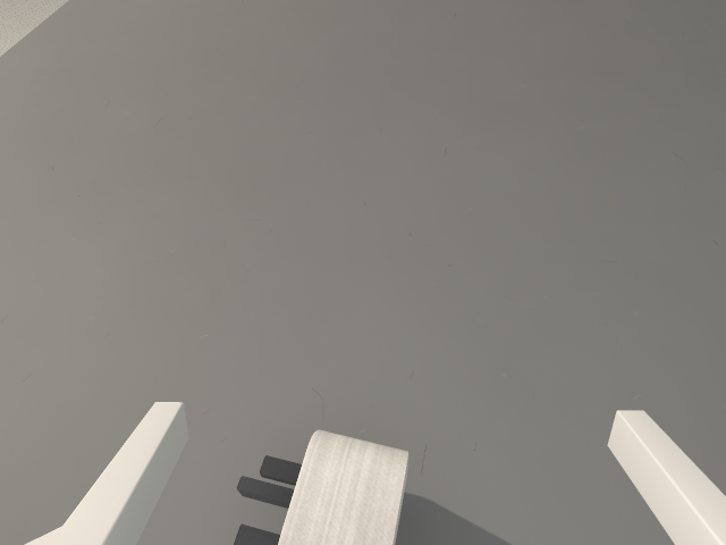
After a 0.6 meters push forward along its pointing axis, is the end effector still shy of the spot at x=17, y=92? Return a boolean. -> False
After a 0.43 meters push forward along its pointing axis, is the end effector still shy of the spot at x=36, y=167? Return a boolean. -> False
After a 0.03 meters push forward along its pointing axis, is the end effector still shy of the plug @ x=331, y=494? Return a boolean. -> False
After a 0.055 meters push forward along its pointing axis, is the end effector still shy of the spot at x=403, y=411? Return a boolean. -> True
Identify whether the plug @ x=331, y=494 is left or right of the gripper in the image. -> left
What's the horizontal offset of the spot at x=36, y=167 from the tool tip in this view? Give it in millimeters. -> 199 left
